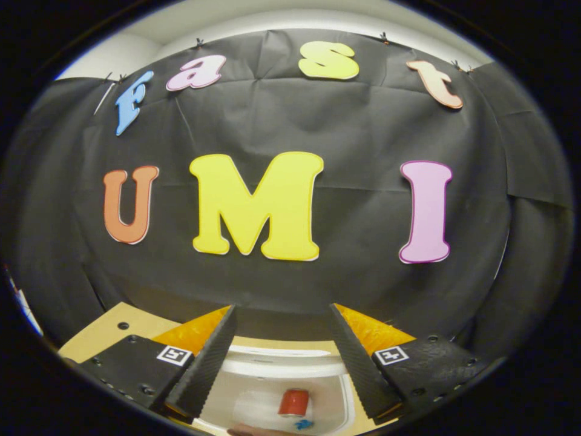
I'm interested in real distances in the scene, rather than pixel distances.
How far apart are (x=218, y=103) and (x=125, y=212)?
0.518 meters

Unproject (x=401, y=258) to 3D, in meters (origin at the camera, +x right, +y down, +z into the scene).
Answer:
(0.291, 0.118, 0.433)

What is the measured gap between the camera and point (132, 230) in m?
0.500

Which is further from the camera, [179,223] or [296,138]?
[179,223]

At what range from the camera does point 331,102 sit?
16.89 inches

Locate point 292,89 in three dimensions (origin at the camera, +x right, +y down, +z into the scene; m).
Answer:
(0.007, -0.412, 0.432)

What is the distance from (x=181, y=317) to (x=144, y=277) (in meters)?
0.214

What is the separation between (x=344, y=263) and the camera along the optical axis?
469 mm

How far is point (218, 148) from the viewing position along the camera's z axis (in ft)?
1.515

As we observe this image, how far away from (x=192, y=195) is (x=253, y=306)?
0.406 meters

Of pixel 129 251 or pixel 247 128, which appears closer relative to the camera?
pixel 247 128

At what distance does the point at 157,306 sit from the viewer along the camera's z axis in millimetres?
538

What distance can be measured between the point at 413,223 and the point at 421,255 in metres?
0.104

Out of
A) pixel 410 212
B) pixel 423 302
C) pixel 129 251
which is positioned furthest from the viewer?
pixel 129 251

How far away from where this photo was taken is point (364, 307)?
479 millimetres

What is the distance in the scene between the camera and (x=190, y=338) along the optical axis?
3.13 inches

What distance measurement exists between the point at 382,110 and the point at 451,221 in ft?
1.298

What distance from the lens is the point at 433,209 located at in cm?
40.1

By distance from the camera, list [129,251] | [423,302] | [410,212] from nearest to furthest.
[410,212] < [423,302] < [129,251]

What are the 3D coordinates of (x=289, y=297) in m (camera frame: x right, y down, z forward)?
(-0.001, 0.249, 0.497)

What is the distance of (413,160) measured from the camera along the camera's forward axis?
0.411m

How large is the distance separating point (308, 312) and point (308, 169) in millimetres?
441
